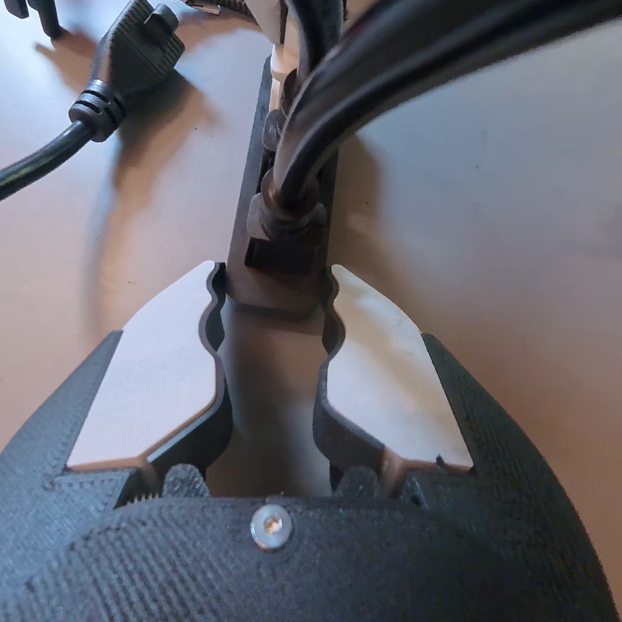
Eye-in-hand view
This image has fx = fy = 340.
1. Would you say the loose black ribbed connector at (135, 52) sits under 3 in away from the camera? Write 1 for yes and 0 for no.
0
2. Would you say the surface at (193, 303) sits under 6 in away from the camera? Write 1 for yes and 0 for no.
1
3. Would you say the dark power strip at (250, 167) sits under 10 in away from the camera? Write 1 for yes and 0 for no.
1
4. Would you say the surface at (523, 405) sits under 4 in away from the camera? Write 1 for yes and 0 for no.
0
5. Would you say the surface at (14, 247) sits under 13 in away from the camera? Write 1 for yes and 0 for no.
1
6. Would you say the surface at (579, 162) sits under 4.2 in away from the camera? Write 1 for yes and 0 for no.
0
